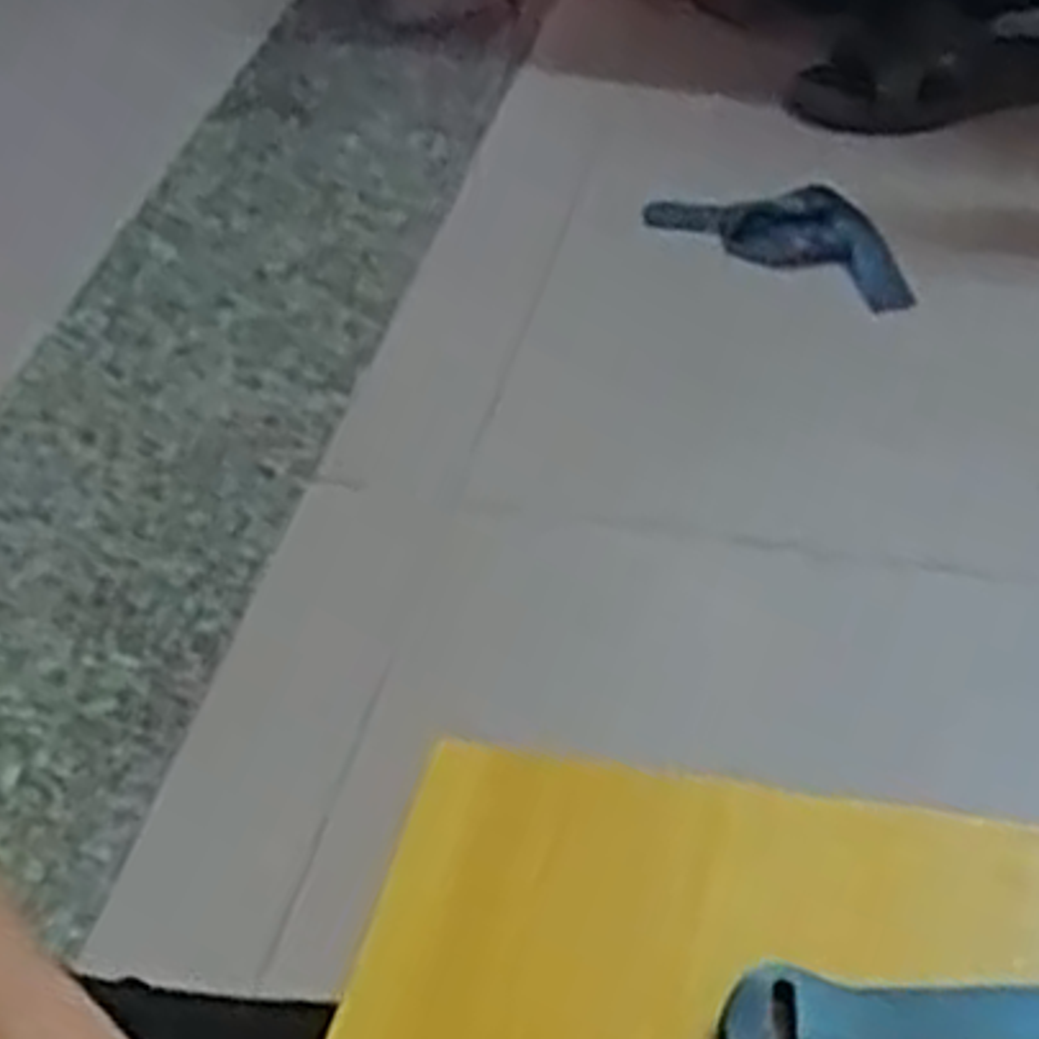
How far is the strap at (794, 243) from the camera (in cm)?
145.6
